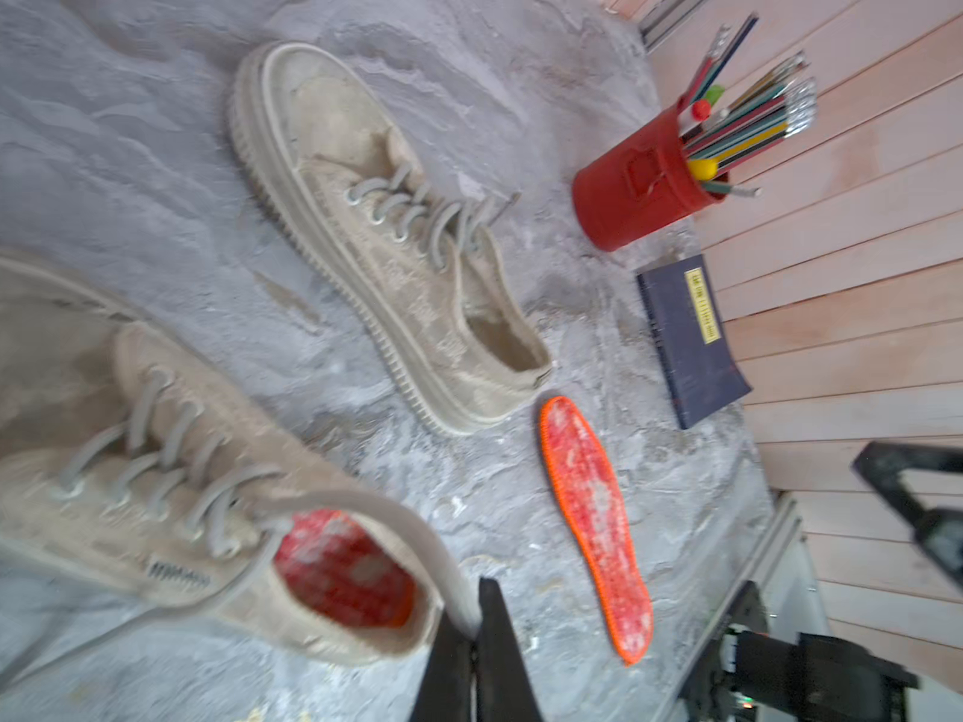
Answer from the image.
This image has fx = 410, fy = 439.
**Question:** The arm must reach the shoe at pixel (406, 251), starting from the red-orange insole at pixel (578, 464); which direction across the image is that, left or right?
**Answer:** left

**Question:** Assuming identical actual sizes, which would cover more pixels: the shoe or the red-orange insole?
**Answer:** the shoe

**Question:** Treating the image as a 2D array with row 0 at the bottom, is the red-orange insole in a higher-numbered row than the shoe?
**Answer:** no

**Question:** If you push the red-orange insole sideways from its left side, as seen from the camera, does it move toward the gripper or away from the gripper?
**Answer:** away from the gripper

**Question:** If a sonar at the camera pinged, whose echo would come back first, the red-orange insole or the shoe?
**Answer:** the shoe

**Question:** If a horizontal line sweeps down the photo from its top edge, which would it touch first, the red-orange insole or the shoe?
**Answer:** the shoe

